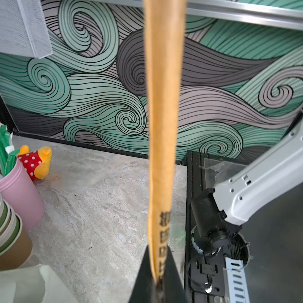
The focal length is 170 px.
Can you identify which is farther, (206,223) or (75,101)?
(75,101)

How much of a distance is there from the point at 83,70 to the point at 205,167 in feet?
1.62

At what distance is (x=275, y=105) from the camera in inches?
19.56

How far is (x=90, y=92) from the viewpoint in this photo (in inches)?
22.66

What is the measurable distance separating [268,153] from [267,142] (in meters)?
0.38

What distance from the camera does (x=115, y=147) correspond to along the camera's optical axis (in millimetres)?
703

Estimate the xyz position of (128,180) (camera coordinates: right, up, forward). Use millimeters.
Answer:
(-73, -84, 528)

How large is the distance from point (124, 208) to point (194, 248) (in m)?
0.20

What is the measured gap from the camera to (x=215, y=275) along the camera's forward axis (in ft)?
1.12

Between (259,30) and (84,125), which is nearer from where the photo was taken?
(259,30)

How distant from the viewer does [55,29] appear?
48.0cm

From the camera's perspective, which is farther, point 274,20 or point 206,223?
point 274,20

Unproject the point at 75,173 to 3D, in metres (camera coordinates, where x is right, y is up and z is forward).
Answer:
(-0.238, -0.064, 0.534)

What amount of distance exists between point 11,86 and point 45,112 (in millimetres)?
124

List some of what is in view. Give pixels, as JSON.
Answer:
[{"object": "tan paper-wrapped stick", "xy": [163, 105]}]

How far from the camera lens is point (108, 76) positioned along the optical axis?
53.4 cm

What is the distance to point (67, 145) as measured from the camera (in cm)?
62.3

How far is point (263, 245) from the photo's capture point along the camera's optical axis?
40.8 cm
